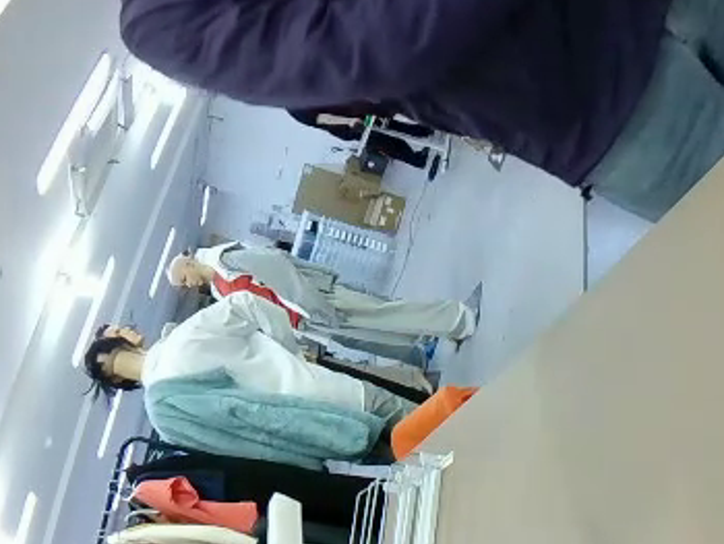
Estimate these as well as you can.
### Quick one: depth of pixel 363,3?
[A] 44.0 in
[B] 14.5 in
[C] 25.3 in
C

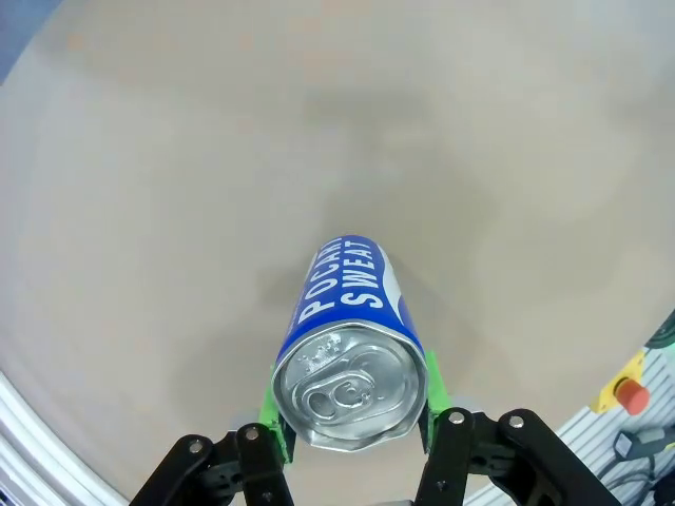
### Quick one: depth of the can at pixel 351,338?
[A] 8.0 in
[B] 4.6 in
B

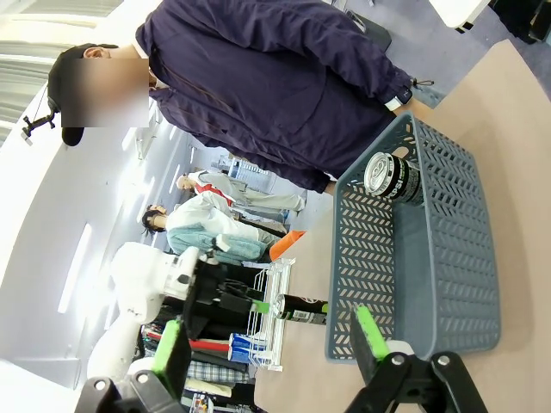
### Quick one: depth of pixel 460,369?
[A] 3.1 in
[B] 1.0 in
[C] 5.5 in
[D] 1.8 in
A

